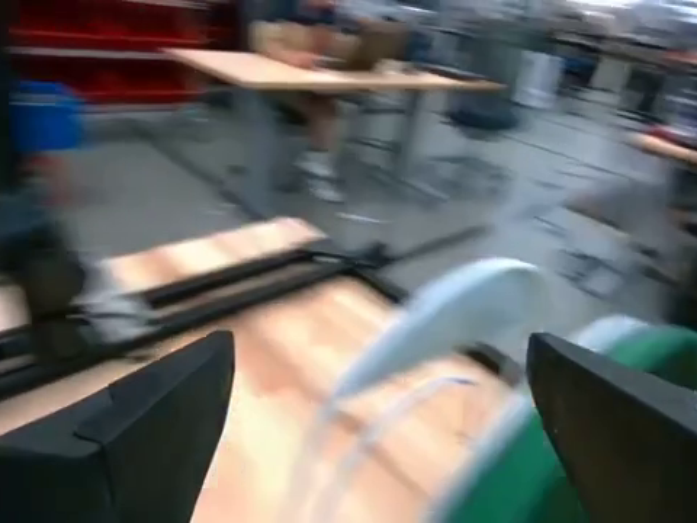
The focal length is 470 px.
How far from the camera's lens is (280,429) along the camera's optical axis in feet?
1.357

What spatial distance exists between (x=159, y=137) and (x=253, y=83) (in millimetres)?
1813

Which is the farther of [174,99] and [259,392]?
[174,99]

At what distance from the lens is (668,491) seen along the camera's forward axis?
0.066m

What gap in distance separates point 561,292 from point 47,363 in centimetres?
227.5

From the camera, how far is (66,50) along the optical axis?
2.759 metres

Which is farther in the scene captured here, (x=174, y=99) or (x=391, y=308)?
(x=174, y=99)

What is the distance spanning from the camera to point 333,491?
37.0cm

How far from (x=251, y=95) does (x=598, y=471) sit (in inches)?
95.83

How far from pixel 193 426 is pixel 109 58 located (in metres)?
3.524

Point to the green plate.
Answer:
(661, 346)

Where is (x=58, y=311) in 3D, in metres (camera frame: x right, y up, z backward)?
(-0.257, -0.044, -0.403)

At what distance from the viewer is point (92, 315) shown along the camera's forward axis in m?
0.446

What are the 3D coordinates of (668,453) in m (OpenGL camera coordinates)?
(0.045, -0.027, -0.065)

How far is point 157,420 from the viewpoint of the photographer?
0.068 m

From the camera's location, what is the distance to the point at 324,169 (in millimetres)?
2662

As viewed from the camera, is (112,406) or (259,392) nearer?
(112,406)

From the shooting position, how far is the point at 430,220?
2805 millimetres
